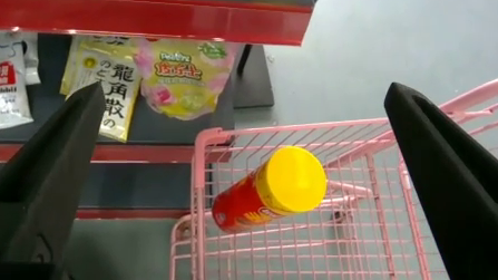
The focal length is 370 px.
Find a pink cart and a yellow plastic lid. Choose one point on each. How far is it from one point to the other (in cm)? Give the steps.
Pink cart: pixel (351, 251), depth ≈ 112.7 cm
Yellow plastic lid: pixel (296, 179), depth ≈ 38.1 cm
Gap across the image ≈ 48.5 cm
Depth gap = 112.7 - 38.1 = 74.6 cm
Distance = sqrt(gap across the image^2 + depth gap^2) = sqrt(48.5^2 + 74.6^2) = 89.0 cm
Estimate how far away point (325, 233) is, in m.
1.138
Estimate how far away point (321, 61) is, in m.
1.463
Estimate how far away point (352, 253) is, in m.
1.123
